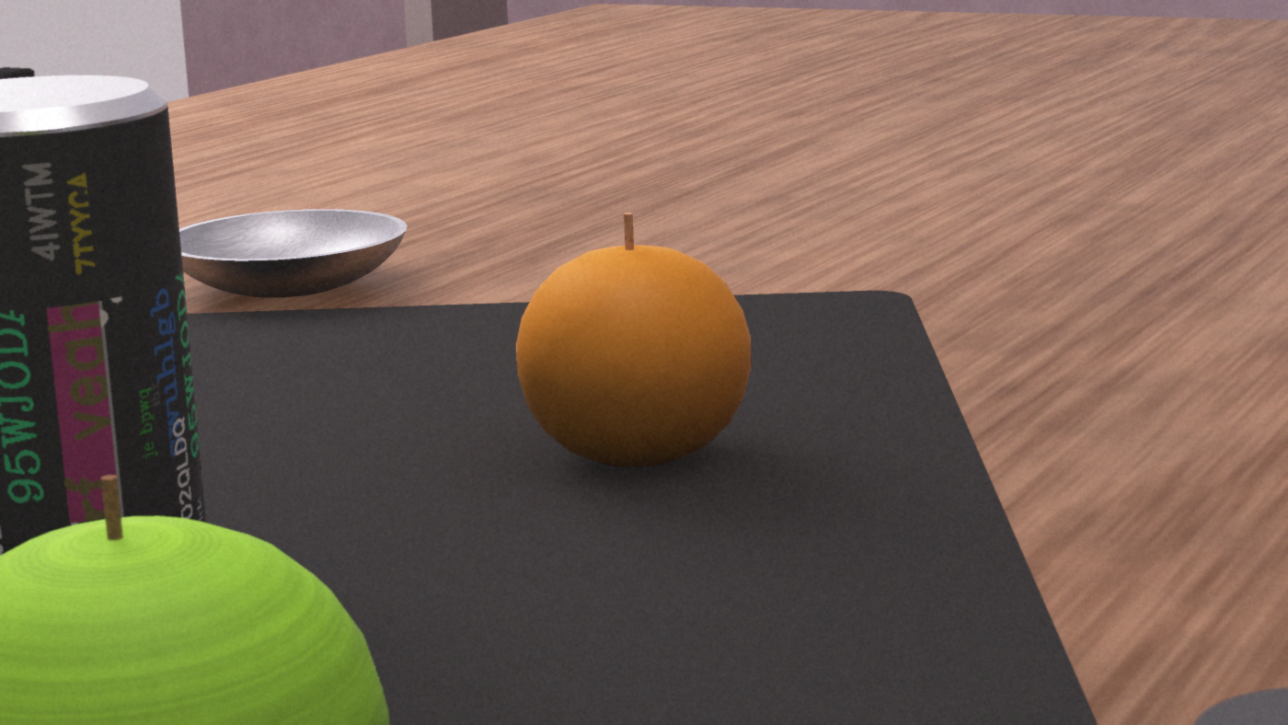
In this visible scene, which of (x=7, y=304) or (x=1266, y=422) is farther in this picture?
(x=1266, y=422)

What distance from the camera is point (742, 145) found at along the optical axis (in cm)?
114.5

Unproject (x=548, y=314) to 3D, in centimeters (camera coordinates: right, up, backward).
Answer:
(-2.6, 1.3, -62.2)

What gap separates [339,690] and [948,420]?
0.345m

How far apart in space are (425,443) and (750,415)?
0.098 m

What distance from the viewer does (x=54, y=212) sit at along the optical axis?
51.5cm

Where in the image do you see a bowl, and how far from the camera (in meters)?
[287, 242], 0.912 meters

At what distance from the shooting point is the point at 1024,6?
13.636ft

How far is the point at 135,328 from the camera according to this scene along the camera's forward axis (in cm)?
53.3

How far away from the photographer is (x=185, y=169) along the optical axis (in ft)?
3.733

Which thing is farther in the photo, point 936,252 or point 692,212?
point 692,212

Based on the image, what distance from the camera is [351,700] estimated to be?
362mm

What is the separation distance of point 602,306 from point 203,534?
0.253 meters

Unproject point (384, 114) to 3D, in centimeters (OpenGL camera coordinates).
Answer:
(-14.6, 14.0, -128.7)

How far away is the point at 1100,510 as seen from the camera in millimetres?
593

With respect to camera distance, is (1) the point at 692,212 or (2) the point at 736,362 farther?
(1) the point at 692,212

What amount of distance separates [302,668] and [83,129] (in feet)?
0.663

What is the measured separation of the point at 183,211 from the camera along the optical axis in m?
1.034
